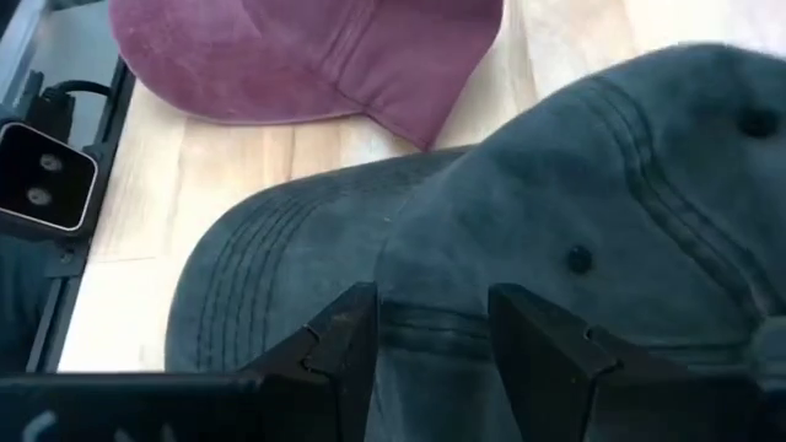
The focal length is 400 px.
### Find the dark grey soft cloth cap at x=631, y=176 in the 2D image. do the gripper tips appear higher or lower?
lower

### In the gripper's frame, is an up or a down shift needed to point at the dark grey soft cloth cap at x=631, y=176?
up

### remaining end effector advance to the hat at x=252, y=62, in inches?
about 4.0 in

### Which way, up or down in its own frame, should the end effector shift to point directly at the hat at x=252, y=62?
up

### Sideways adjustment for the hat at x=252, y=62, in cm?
7.7 cm left

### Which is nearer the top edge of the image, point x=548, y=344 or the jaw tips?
the jaw tips

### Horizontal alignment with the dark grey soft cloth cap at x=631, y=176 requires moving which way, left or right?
right

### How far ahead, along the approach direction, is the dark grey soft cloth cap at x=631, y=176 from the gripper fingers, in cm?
about 2.0 cm

